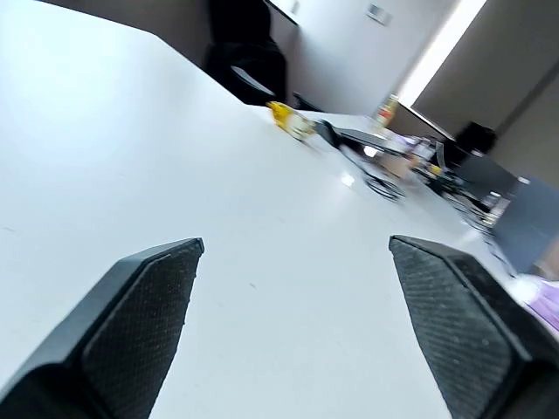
1. At what distance from the camera does the point at (x=160, y=321) appear? Answer in inches. Return JSON.
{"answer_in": 3}
2. If I'm looking through this camera, how far away is the point at (x=10, y=310)? Answer in inches. Return JSON.
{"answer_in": 5}
3. the camera and the point at (x=195, y=163) less than 27 inches apart? Return JSON.
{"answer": true}
4. Ranking the point at (x=79, y=236) and the point at (x=20, y=399) by distance from the camera, which comes out farther? Return JSON.
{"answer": "point at (x=79, y=236)"}
5. Which is nearer to us in this shot, the point at (x=314, y=269) or the point at (x=269, y=292)? Return JSON.
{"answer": "point at (x=269, y=292)"}
6. Kindly provide the distance between the point at (x=269, y=292) and the point at (x=314, y=269). Answer in inches. Return JSON.
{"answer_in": 3}
